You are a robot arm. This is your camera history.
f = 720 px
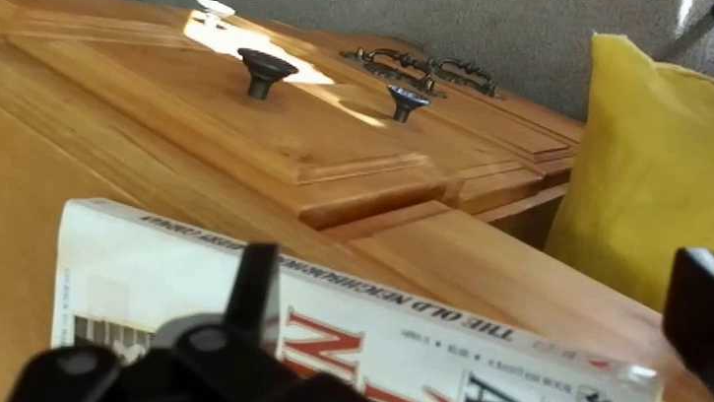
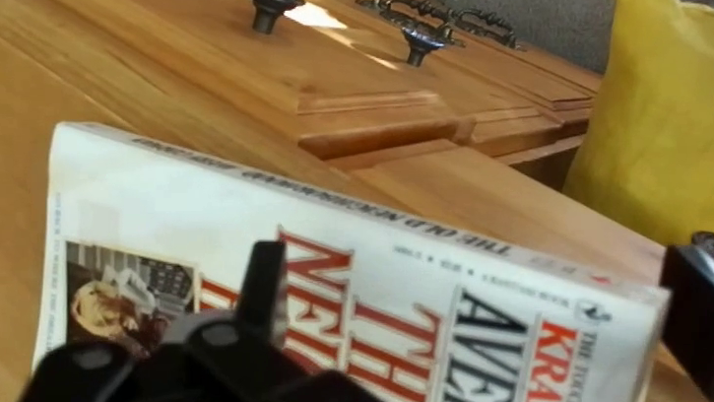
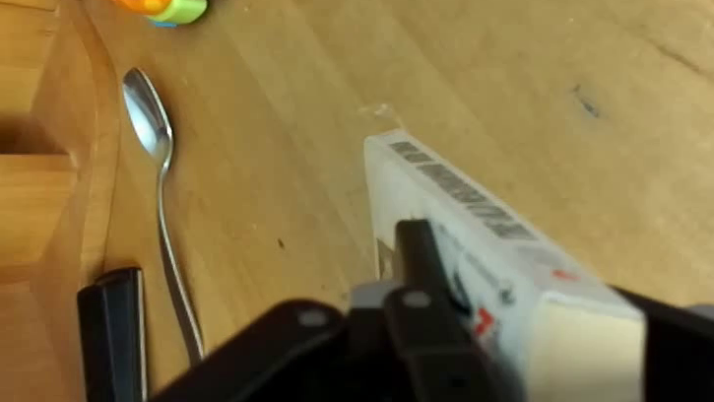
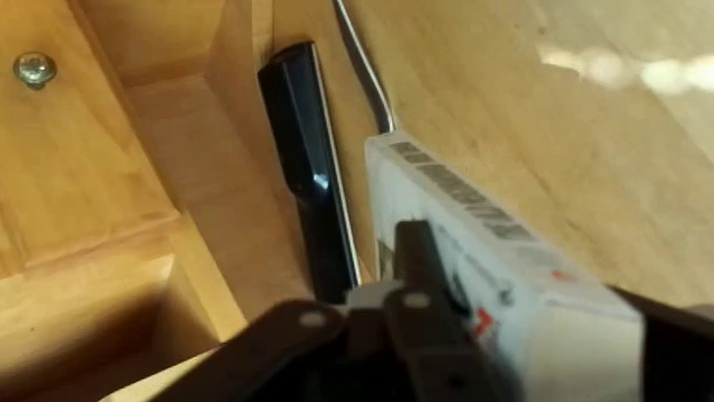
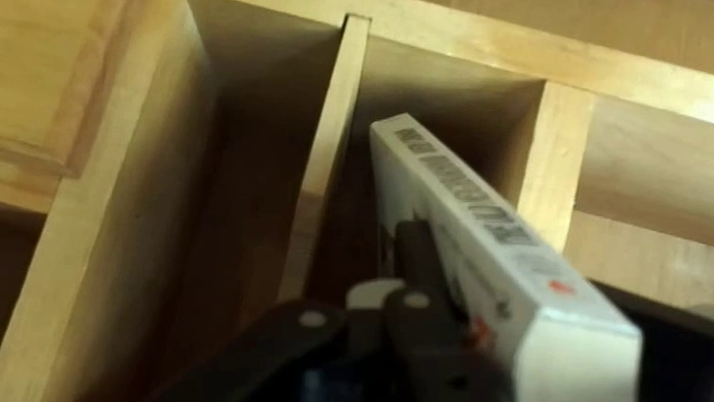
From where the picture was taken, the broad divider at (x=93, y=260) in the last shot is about 0.230 m away.
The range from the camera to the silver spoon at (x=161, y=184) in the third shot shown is 0.459 m.
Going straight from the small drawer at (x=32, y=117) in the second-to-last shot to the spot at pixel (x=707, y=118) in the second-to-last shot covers 0.328 m.
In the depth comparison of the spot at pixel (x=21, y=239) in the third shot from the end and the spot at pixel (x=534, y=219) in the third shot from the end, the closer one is the spot at pixel (x=534, y=219) in the third shot from the end.
